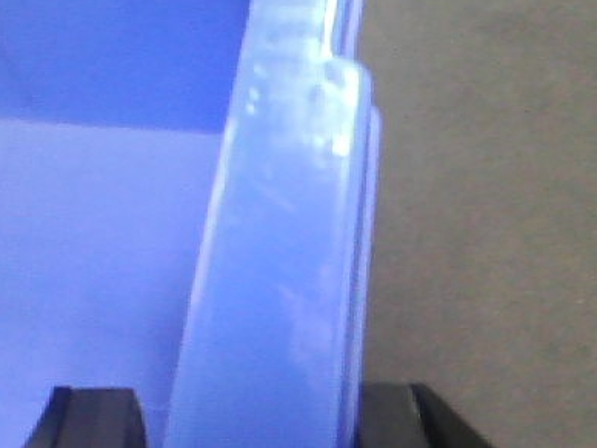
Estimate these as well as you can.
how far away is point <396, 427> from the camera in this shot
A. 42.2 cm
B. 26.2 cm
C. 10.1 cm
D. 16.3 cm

C. 10.1 cm

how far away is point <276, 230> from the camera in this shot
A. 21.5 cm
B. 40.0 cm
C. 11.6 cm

C. 11.6 cm

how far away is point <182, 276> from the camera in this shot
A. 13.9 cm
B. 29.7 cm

B. 29.7 cm

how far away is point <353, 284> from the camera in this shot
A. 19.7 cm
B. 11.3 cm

B. 11.3 cm

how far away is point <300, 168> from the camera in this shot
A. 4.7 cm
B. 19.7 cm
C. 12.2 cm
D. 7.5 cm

C. 12.2 cm

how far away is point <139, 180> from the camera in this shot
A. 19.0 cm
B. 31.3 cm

B. 31.3 cm

